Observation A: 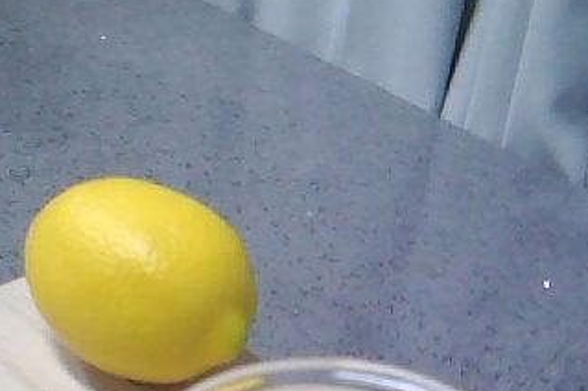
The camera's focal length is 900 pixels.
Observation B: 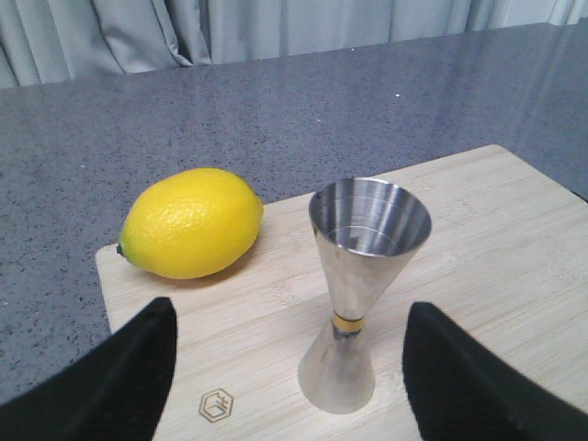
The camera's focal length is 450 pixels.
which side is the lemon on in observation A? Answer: left
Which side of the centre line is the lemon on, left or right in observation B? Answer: left
